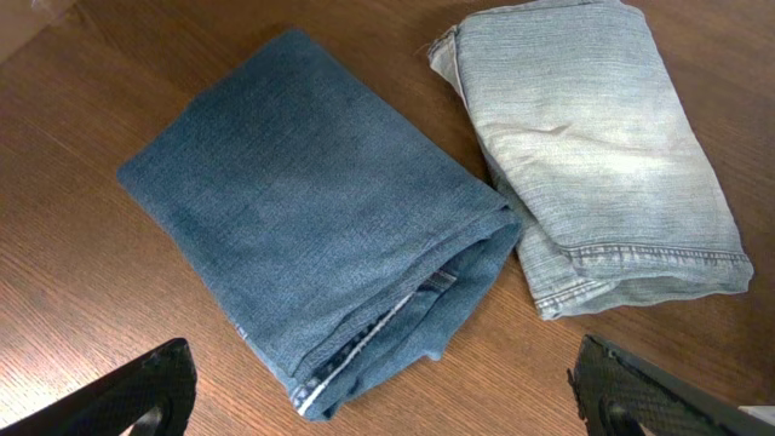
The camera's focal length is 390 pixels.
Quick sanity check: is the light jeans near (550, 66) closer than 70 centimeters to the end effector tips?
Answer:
yes
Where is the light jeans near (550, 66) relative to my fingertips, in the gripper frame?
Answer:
right by 12.3 centimeters, up by 4.6 centimeters and forward by 24.7 centimeters
